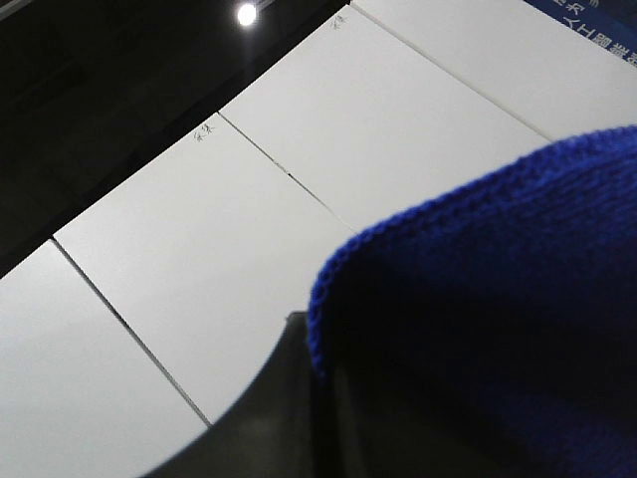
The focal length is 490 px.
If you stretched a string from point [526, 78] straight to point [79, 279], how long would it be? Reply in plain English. Approximately 94.4 cm.
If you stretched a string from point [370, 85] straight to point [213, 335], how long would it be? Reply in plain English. Approximately 58.9 cm.
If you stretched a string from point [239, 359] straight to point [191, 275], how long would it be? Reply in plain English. Approximately 17.3 cm.
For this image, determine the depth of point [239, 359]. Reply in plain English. About 79.5 cm from the camera.
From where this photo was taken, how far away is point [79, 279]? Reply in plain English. About 86.8 cm.
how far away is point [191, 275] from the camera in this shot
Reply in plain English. Close to 86.2 cm.
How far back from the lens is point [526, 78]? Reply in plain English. 101.5 cm from the camera.
